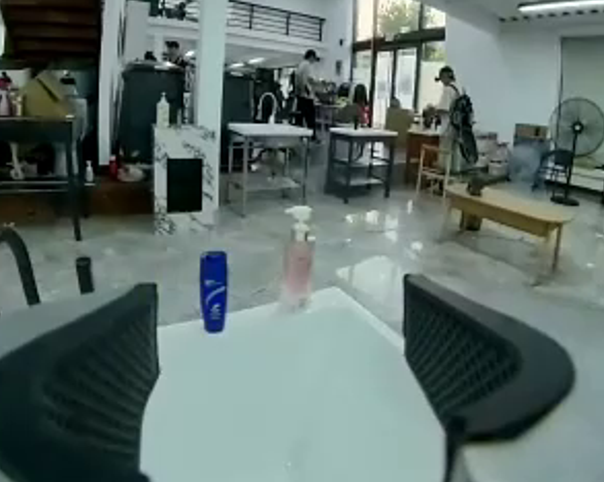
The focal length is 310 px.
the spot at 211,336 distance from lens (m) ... 0.67
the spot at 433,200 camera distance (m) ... 3.72
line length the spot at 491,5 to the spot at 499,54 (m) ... 1.25
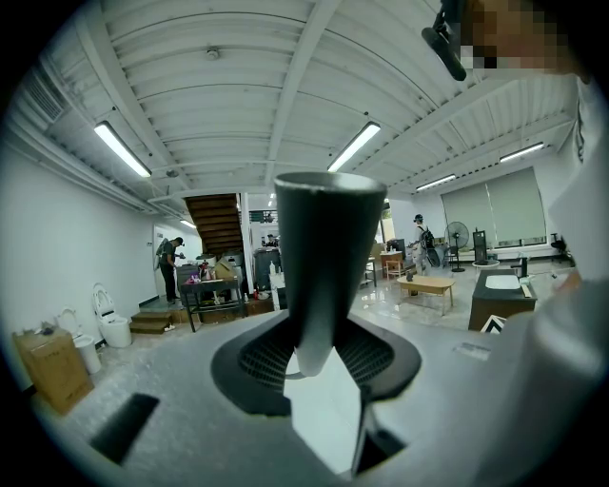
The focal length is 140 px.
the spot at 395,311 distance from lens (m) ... 2.08
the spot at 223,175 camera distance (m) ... 2.54
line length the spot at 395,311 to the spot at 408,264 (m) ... 3.24
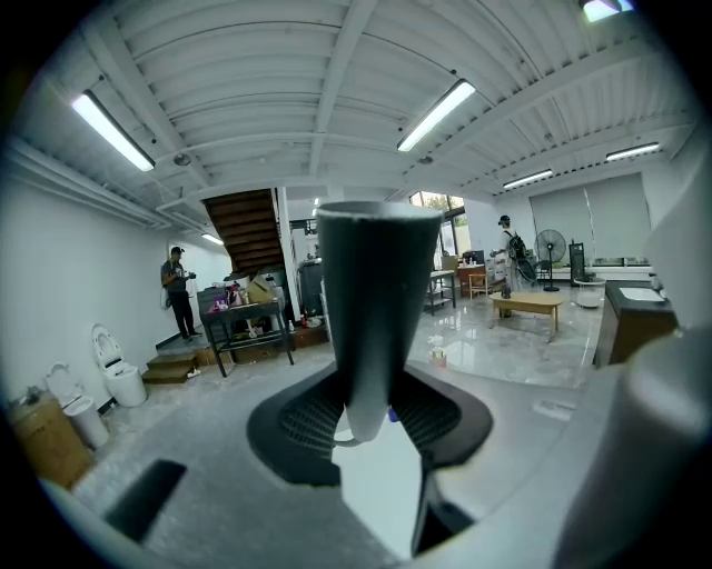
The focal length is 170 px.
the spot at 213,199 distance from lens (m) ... 2.25
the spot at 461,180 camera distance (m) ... 3.38
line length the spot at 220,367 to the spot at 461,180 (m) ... 5.79
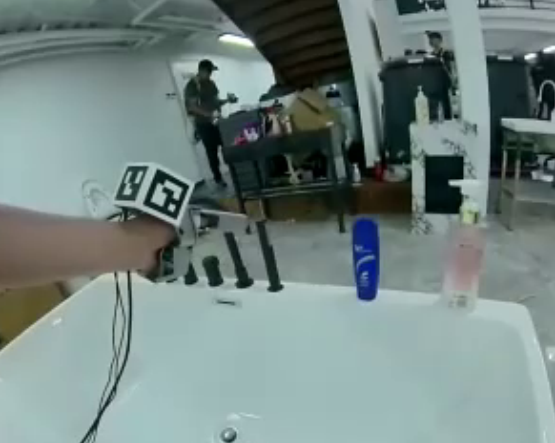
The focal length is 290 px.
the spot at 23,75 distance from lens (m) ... 2.35
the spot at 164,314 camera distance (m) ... 0.92
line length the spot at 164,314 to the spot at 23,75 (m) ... 3.26
